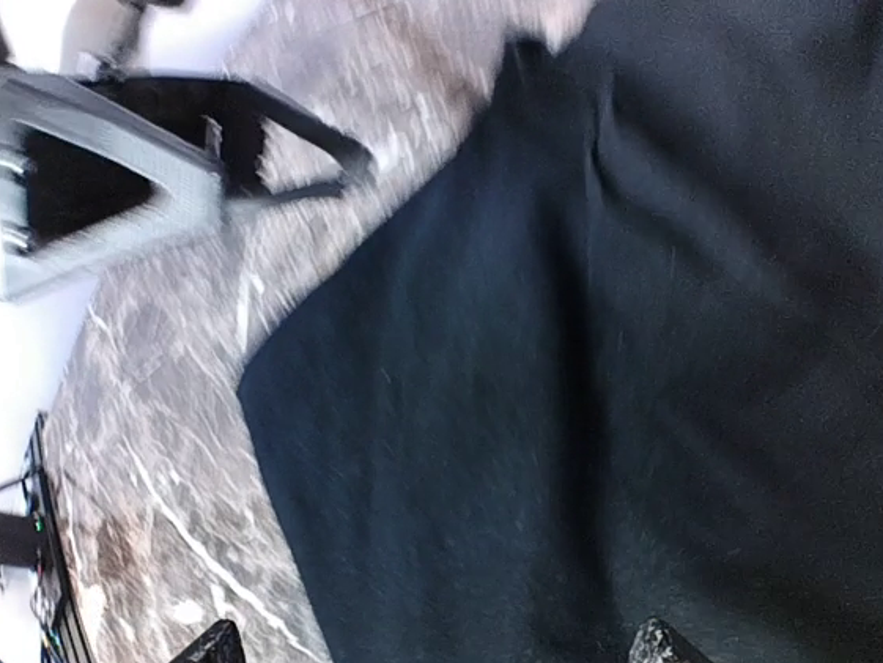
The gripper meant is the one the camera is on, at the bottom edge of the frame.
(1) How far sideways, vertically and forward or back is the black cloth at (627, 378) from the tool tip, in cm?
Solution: right: 6.0 cm, then up: 1.6 cm, then forward: 8.7 cm
